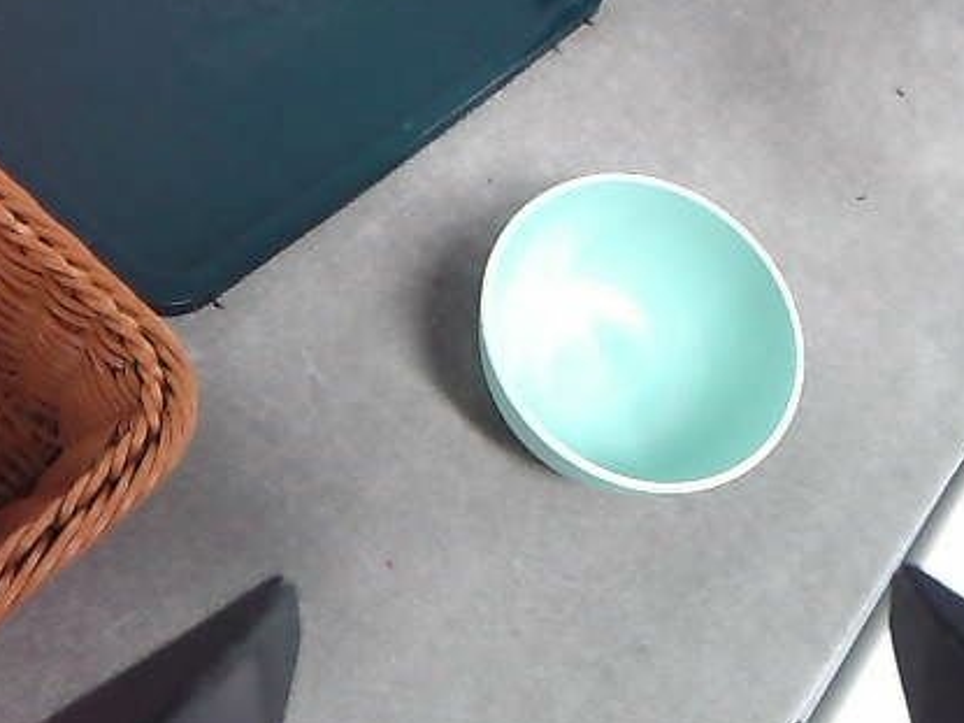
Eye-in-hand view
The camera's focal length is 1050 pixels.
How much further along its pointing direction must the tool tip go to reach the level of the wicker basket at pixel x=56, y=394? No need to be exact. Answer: About 19 cm
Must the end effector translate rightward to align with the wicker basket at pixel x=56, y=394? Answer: No
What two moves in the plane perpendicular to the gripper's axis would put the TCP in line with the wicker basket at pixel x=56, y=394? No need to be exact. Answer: 16 cm left / 5 cm down
